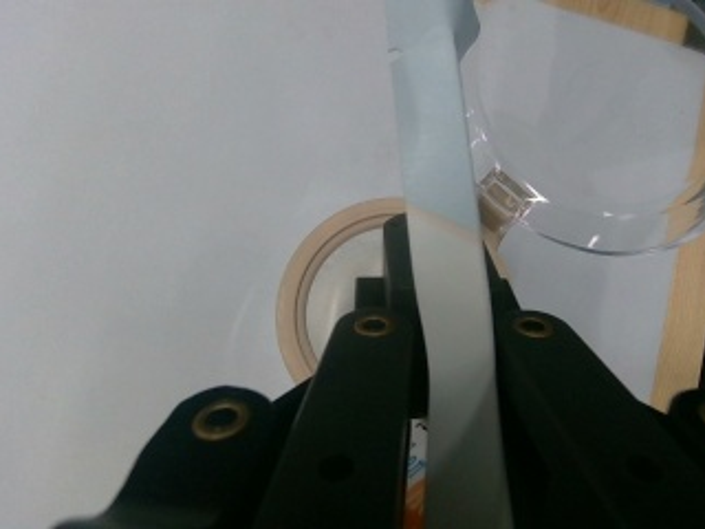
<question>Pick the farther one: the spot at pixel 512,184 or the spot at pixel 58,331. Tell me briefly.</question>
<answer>The spot at pixel 58,331 is further away.</answer>
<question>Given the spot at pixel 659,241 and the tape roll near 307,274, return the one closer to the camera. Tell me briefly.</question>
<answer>the spot at pixel 659,241</answer>
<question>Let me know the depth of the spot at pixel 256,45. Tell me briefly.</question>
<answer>Roughly 28.2 cm from the viewpoint.</answer>
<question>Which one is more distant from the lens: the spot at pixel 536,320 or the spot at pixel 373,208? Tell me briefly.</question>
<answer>The spot at pixel 373,208 is further away.</answer>
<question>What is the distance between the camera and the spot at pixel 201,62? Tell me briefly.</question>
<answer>Estimated at 28.0 cm.</answer>
